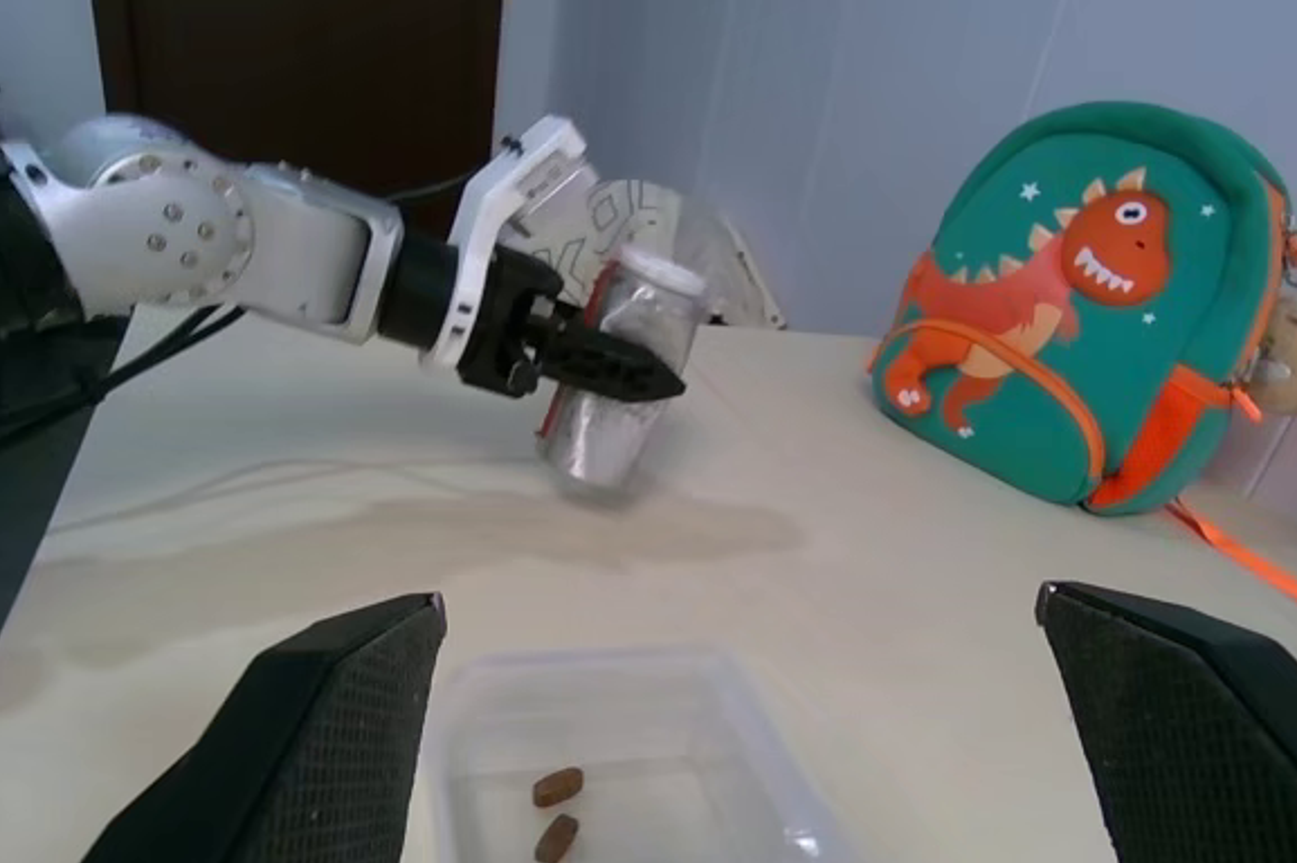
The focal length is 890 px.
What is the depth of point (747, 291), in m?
1.331
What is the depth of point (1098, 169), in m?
0.612
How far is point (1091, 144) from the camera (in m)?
0.617
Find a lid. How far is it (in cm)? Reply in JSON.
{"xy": [659, 270], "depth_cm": 41.6}
